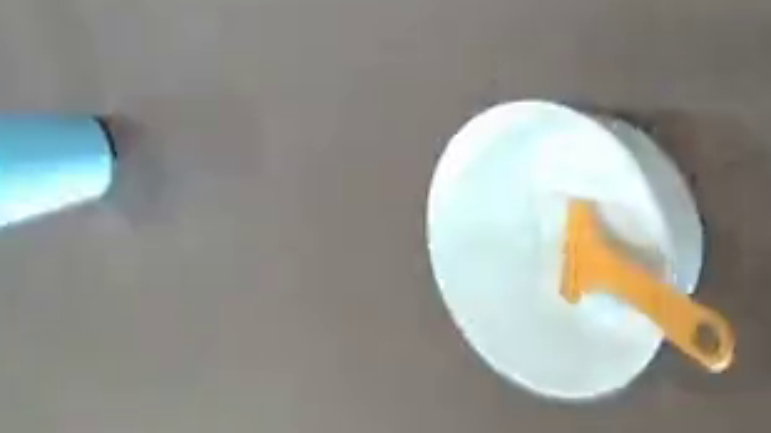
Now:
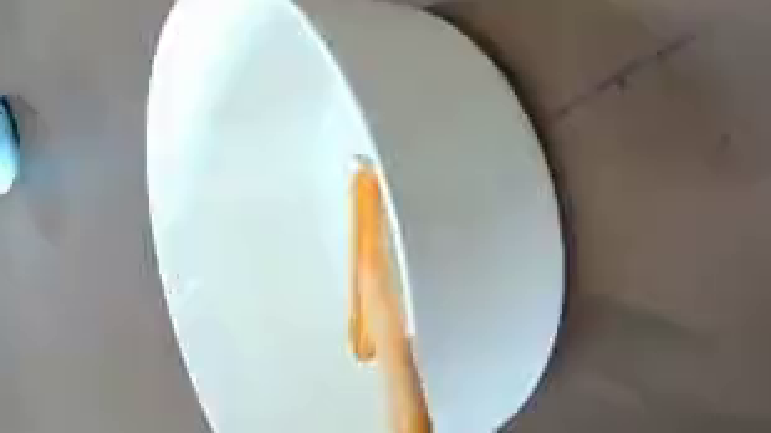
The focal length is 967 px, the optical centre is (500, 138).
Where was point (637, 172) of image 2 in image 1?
[742, 204]
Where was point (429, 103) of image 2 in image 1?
[653, 173]
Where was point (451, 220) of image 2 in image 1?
[673, 229]
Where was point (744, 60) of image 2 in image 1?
out of view
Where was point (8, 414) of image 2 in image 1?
[45, 381]
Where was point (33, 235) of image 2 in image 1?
[124, 229]
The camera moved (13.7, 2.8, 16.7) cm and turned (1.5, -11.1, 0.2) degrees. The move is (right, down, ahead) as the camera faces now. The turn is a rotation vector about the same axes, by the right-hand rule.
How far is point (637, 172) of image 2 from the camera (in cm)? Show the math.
Match in image 1: (742, 204)
Lens distortion: small
With the camera's turn undone = (742, 204) rotated by (-1.5, 11.1, -0.2) degrees = (955, 234)
Disparity in x = 955 - 637 = 318 px
Pixels from centre = 955 - 500 = 455 px
Depth = (focal length * move right - pixels from centre * move ahead) / disparity = (967 * 13.7 - 455 * 16.7) / 318 = (13247.9 - 7598.5) / 318 = 5649.4 / 318 = 17.8 cm
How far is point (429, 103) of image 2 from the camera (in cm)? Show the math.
Match in image 1: (653, 173)
Lens distortion: small
With the camera's turn undone = (653, 173) rotated by (-1.5, 11.1, -0.2) degrees = (854, 200)
Disparity in x = 854 - 429 = 425 px
Pixels from centre = 854 - 500 = 354 px
Depth = (focal length * move right - pixels from centre * move ahead) / disparity = (967 * 13.7 - 354 * 16.7) / 425 = (13247.9 - 5911.8) / 425 = 7336.1 / 425 = 17.3 cm
